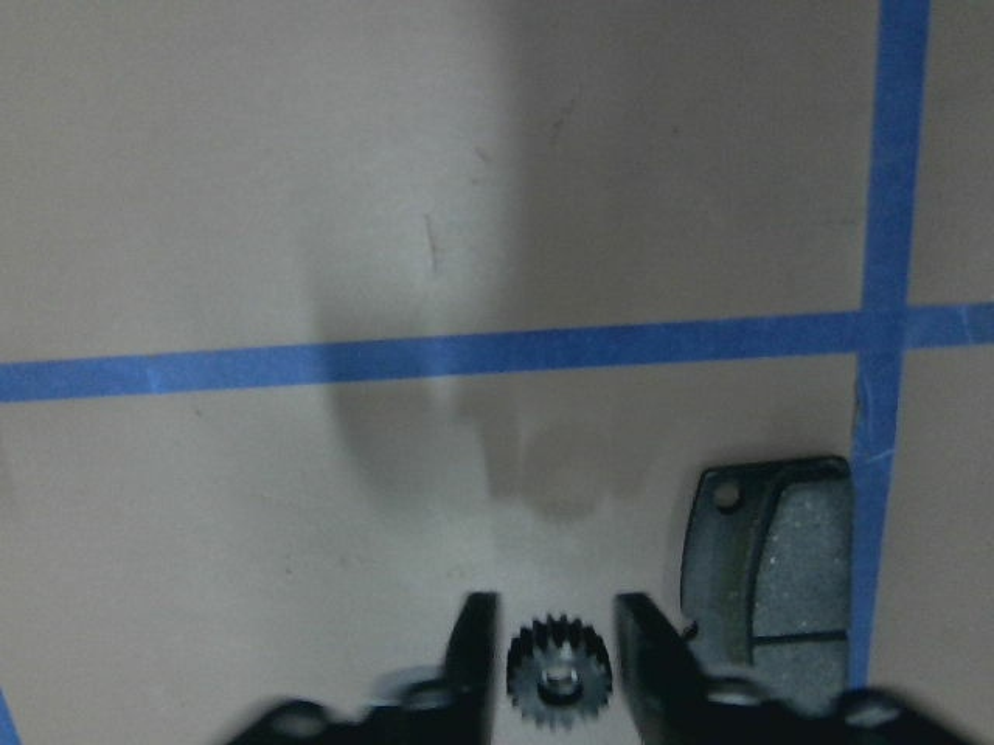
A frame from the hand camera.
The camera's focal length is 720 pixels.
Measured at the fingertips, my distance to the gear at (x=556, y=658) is 6 mm.
